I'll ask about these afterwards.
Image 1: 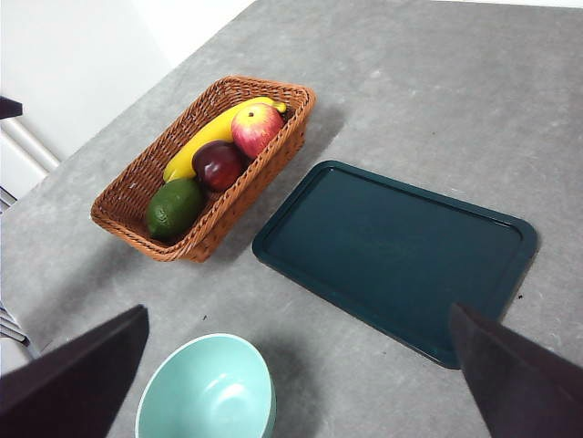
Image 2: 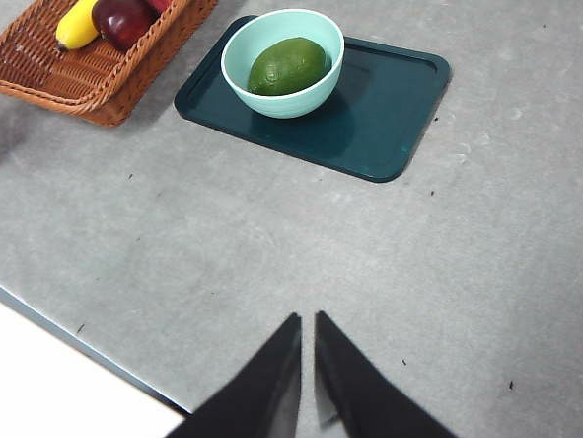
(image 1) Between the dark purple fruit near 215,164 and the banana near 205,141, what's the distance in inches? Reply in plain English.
The Euclidean distance from the dark purple fruit near 215,164 to the banana near 205,141 measures 2.7 inches.

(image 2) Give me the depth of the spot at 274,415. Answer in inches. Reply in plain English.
The spot at 274,415 appears at a camera distance of 3.1 inches.

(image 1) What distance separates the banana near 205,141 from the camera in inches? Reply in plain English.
Relative to the camera, the banana near 205,141 sits at a depth of 22.1 inches.

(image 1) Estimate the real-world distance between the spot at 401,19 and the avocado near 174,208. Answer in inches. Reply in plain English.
A string stretched from the spot at 401,19 to the avocado near 174,208 would measure 19.9 inches.

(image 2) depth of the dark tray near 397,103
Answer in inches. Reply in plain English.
The distance between the lens and the dark tray near 397,103 is 17.7 inches.

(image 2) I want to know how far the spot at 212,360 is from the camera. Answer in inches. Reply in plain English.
The camera sees the spot at 212,360 at a depth of 14.1 inches.

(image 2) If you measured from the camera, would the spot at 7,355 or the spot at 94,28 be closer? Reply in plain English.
Of the spot at 7,355 and the spot at 94,28, the shallower in depth is the spot at 7,355.

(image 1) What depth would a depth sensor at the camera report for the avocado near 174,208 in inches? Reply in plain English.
The avocado near 174,208 sits 19.4 inches from the camera.

